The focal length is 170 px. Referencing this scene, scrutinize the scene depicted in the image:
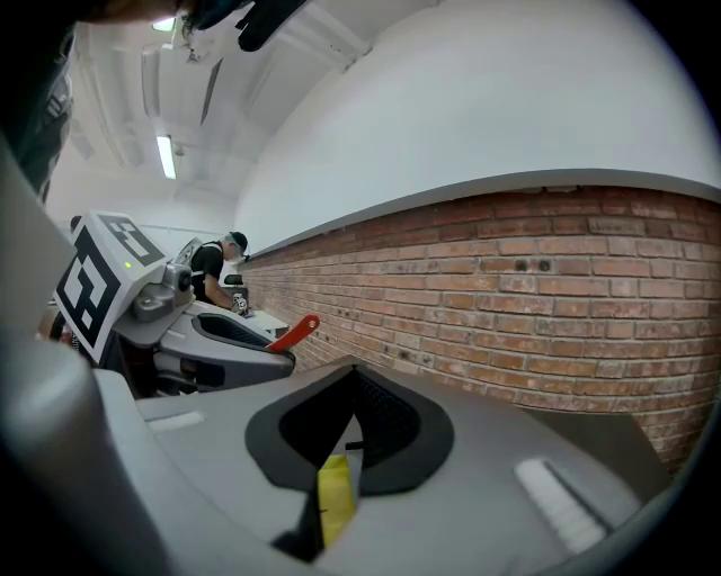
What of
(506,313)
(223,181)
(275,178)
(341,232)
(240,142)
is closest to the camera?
(506,313)

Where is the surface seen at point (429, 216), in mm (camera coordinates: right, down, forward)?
(263, -245, 574)

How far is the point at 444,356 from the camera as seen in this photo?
1.725 ft

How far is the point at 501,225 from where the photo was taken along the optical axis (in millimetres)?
411

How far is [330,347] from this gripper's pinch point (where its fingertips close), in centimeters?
91.1

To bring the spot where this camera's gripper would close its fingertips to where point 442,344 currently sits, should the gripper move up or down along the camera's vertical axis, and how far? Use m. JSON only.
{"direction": "down", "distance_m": 0.162}

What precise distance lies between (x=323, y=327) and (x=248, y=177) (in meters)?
3.16

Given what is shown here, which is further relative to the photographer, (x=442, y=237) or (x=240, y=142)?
(x=240, y=142)

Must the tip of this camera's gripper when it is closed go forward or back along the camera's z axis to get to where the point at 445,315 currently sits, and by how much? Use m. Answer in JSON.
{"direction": "forward", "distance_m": 0.428}

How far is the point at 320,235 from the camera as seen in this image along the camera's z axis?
1036 mm

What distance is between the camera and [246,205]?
88.70 inches

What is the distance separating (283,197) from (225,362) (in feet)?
4.62

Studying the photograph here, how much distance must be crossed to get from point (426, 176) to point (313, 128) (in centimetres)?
105.4

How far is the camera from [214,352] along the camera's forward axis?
87 mm

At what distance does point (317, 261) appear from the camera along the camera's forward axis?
1060 millimetres

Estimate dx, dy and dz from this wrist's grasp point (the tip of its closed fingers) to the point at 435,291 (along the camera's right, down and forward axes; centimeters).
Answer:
(27.7, -2.2, 45.6)

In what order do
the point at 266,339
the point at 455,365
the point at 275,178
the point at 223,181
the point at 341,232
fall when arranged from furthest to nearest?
1. the point at 223,181
2. the point at 275,178
3. the point at 341,232
4. the point at 455,365
5. the point at 266,339

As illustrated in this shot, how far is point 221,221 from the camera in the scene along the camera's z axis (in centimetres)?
294.1

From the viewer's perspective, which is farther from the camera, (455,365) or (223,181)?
(223,181)

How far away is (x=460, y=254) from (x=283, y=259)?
136.7 centimetres

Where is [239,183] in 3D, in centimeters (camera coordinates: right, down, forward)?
(-233.1, -195.2, 265.1)

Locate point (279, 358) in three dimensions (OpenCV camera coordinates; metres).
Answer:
(-0.063, 0.061, 0.123)

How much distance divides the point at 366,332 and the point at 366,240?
16.96 inches

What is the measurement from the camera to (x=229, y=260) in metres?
1.20

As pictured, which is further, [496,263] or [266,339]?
[496,263]

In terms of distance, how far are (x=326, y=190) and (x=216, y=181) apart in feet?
11.25

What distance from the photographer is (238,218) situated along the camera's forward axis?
8.901 feet
